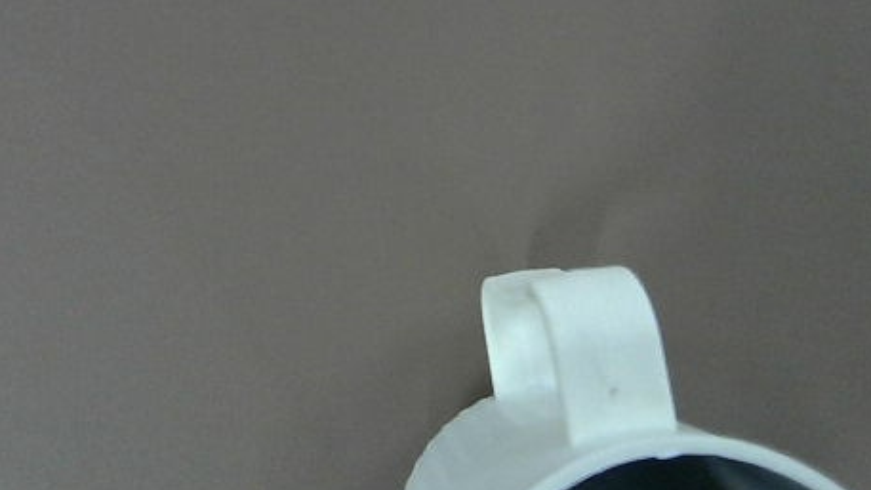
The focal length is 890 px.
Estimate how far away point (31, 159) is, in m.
0.23
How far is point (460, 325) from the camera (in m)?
0.23
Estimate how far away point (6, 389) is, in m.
0.24
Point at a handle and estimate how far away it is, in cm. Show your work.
Location: (572, 338)
Endpoints: (562, 272), (591, 441)
Size in pixels = √((591 - 562)² + (441 - 272)²) = 171 px
True size ≈ 3.4 cm
Depth = focal length · true size / size in pixels = 890 · 3.4 / 171 = 17.7 cm
